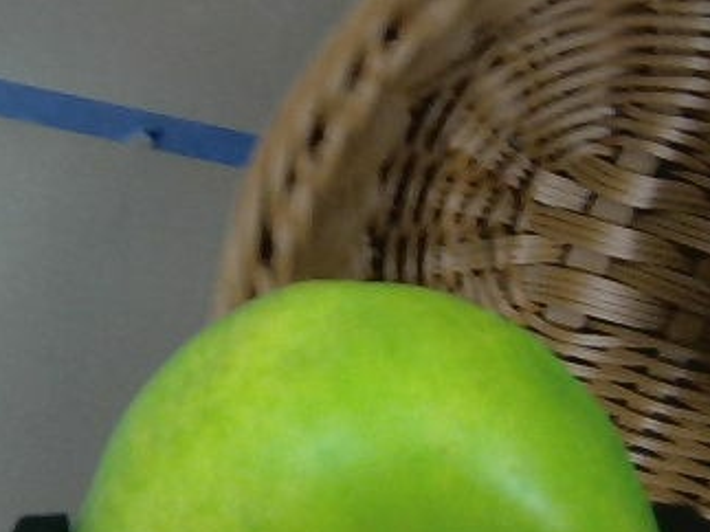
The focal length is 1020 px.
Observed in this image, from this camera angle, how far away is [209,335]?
0.154m

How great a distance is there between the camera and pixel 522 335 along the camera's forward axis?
157 mm

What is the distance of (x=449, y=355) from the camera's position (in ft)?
0.470

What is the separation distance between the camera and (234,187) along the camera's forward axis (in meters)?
0.279

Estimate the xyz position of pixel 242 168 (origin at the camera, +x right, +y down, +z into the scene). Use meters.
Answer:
(-0.031, -0.027, 0.277)

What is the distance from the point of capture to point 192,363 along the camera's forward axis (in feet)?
0.486

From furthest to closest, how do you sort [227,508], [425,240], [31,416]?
1. [31,416]
2. [425,240]
3. [227,508]

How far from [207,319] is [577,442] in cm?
16.5

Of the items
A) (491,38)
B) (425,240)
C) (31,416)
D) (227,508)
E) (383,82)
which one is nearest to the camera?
(227,508)

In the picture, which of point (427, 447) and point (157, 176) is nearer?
point (427, 447)

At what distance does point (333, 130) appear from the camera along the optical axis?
0.670 ft

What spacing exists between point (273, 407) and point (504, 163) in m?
0.148

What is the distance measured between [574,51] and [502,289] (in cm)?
6.6

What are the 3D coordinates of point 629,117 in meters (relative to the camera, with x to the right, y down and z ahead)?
(0.070, -0.038, 0.267)

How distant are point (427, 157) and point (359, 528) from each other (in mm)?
149

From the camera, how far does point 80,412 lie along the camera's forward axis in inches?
11.70

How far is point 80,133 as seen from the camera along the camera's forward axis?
270 mm

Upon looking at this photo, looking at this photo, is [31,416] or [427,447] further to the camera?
[31,416]

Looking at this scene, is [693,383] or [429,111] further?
[693,383]

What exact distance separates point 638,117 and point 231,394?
165 mm

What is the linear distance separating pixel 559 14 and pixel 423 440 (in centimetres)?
15.2

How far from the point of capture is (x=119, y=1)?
0.260 m

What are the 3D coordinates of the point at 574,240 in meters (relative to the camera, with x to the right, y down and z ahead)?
(0.058, -0.007, 0.276)
